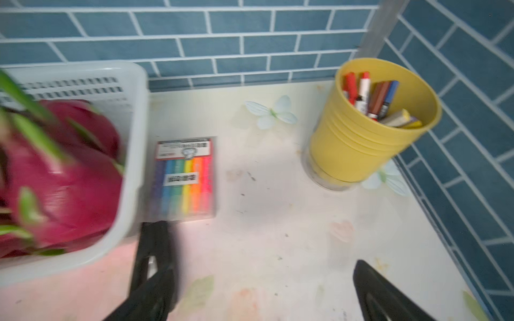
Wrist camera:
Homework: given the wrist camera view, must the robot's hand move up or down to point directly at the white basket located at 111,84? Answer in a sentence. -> That's a move up.
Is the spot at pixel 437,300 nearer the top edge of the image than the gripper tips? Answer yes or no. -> No.
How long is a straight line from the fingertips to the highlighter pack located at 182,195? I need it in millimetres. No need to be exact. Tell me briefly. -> 225 mm from the fingertips.
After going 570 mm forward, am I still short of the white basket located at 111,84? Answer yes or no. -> No
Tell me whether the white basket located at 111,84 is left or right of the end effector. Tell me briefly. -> Left, I think.
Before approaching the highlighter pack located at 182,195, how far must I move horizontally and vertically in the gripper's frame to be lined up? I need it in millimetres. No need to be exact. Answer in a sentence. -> The gripper should go 123 mm left and 77 mm down.
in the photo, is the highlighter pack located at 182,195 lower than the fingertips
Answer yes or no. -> No.
